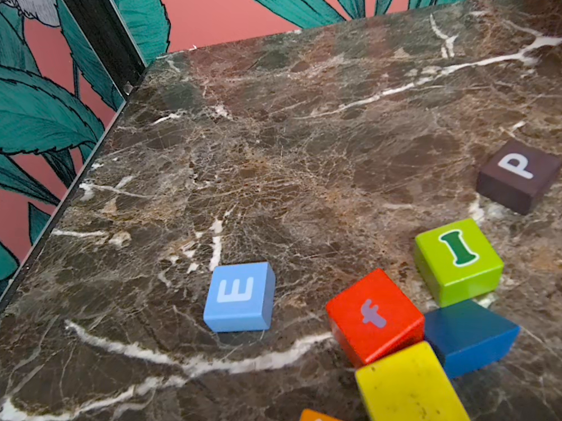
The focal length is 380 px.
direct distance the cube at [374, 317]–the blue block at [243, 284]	7.1 centimetres.
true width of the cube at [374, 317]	3.2 centimetres.
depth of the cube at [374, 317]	14.8 centimetres.
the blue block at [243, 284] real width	3.3 centimetres.
